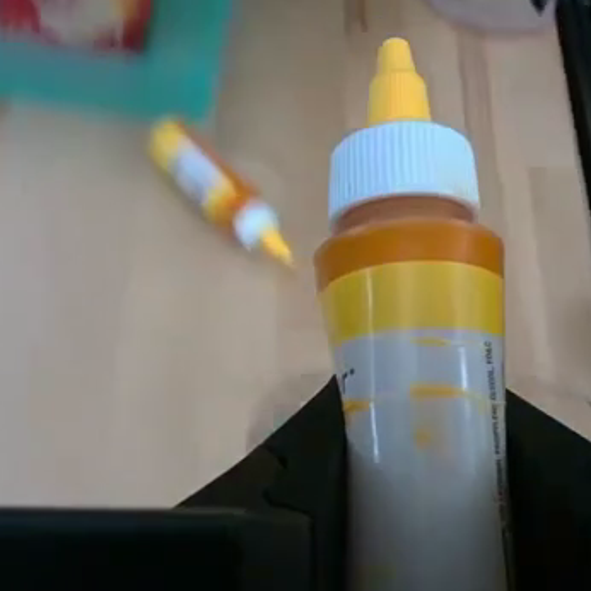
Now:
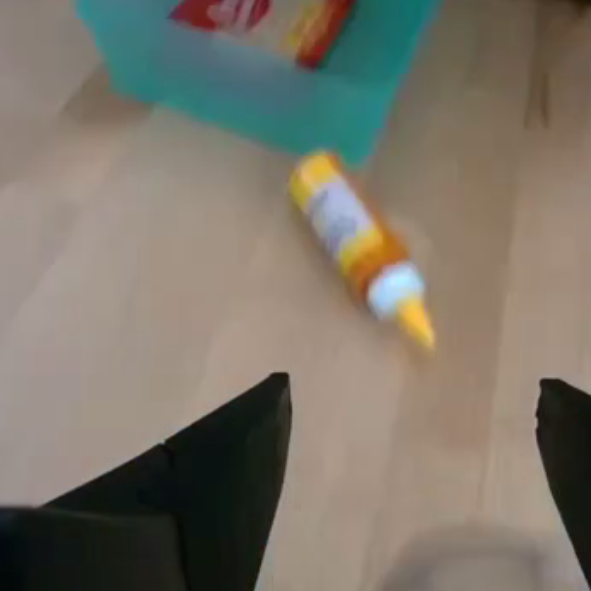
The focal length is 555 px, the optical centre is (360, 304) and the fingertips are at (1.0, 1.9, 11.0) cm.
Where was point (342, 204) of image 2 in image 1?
[195, 165]
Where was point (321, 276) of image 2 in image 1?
[196, 220]
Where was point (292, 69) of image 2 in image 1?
[120, 59]
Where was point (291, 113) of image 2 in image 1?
[131, 91]
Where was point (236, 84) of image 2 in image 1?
[74, 76]
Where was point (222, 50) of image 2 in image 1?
[50, 52]
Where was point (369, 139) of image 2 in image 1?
[206, 98]
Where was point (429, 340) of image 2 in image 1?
[288, 257]
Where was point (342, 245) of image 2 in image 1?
[203, 198]
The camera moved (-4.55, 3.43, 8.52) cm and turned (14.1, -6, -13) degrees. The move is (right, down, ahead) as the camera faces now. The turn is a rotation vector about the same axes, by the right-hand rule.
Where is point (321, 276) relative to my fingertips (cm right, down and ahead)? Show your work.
In image 1: (196, 220)
Lens distortion: small
With the camera's turn undone = (196, 220) rotated by (-14.1, 6, 13) degrees = (266, 330)
Disparity in x = 266 - 321 = -55 px
Pixels from centre = 266 - 360 = -94 px
Depth = (focal length * move right - pixels from centre * move ahead) / disparity = (555 * (-4.55) - (-94) * 8.52) / (-55) = (-2525.25 - (-800.88)) / (-55) = -1724.37 / (-55) = 31.4 cm
Right of the camera = (x - centre x) * depth / focal length = (321 - 360) * 31.4 / 555 = -2.2 cm
Down from the camera = (y - centre y) * depth / focal length = (276 - 304) * 31.4 / 555 = -1.6 cm
From the fingertips = (right, down, depth) - fingertips = (-2.2, -1.6, 31.4) - (1.0, 1.9, 11.0) = (-3.2, -3.5, 20.4) cm
If I closed now, would that point be between the fingertips? no
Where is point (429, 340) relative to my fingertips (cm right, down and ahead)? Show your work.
In image 1: (288, 257)
Lens distortion: small
With the camera's turn undone = (288, 257) rotated by (-14.1, 6, 13) degrees = (343, 385)
Disparity in x = 343 - 429 = -86 px
Pixels from centre = 343 - 360 = -17 px
Depth = (focal length * move right - pixels from centre * move ahead) / disparity = (555 * (-4.55) - (-17) * 8.52) / (-86) = (-2525.25 - (-144.84)) / (-86) = -2380.41 / (-86) = 27.7 cm
Right of the camera = (x - centre x) * depth / focal length = (429 - 360) * 27.7 / 555 = 3.4 cm
Down from the camera = (y - centre y) * depth / focal length = (340 - 304) * 27.7 / 555 = 1.8 cm
From the fingertips = (right, down, depth) - fingertips = (3.4, 1.8, 27.7) - (1.0, 1.9, 11.0) = (2.4, -0.1, 16.7) cm
If I closed now, would that point be between the fingertips? no
